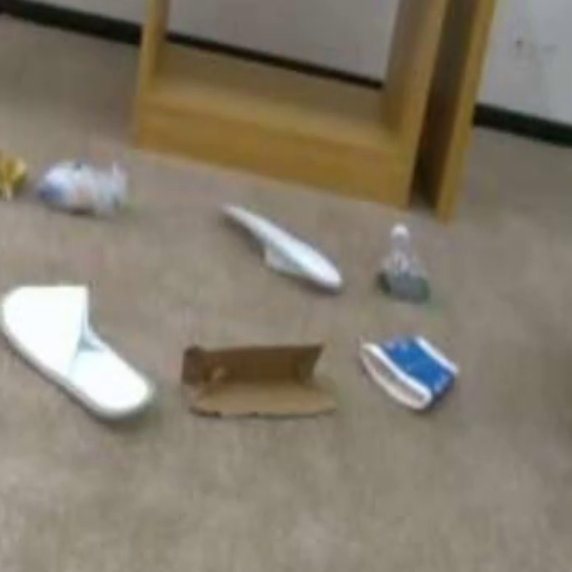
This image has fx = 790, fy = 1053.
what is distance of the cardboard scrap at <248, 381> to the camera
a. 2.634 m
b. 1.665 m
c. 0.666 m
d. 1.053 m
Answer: d.
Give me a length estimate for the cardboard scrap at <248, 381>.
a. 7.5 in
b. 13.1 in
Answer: a.
